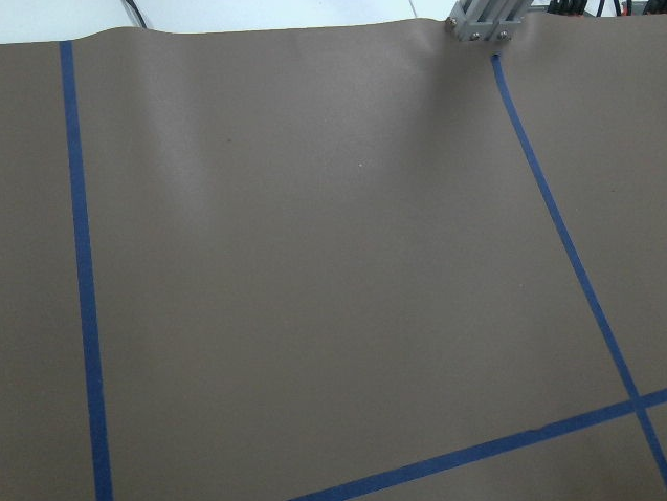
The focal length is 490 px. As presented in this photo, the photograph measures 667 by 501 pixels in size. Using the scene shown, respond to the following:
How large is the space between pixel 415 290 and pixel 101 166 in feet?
0.885

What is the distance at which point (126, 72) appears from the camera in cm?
41.7

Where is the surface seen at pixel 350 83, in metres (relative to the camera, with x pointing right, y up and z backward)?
(0.016, 0.157, -0.458)

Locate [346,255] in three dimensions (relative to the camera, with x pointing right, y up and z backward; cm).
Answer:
(1.0, -0.4, -39.5)

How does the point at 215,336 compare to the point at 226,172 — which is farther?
the point at 226,172

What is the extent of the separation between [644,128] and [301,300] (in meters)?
0.409

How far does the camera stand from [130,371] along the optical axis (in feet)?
1.100

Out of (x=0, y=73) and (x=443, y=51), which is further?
(x=443, y=51)

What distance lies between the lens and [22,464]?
0.999ft

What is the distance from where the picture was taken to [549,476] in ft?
1.185

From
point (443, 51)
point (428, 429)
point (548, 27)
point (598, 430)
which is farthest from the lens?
point (548, 27)

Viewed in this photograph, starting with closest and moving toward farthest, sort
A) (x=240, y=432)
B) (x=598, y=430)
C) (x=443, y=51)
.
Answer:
1. (x=240, y=432)
2. (x=598, y=430)
3. (x=443, y=51)

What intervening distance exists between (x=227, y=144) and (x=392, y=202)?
0.149 m

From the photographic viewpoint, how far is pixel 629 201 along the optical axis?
0.469 m

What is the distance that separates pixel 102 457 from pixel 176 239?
0.518ft

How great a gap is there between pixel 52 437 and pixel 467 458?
0.285 metres

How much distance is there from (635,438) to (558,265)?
0.490 feet

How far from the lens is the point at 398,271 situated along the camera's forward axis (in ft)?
1.308

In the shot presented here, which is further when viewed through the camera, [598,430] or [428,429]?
[598,430]

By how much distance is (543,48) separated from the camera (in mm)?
521

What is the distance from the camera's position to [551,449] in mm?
369

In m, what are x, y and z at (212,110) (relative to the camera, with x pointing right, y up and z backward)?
(-0.105, 0.121, -0.420)

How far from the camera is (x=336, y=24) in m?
0.627
